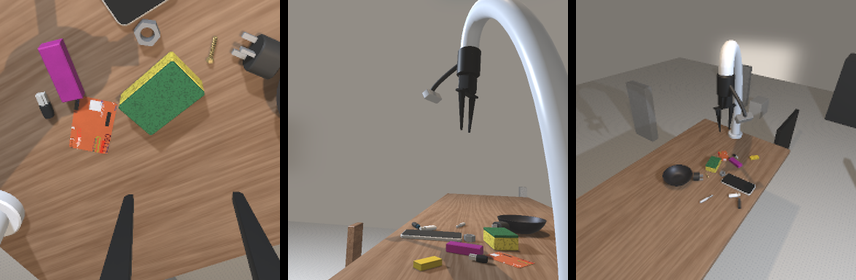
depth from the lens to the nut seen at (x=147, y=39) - 389 mm
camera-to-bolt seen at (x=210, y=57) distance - 402 mm
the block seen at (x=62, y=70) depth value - 407 mm
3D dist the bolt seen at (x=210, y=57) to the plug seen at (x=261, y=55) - 59 mm
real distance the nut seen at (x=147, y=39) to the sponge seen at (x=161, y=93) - 63 mm
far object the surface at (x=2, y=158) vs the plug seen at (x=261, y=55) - the surface at (x=2, y=158)
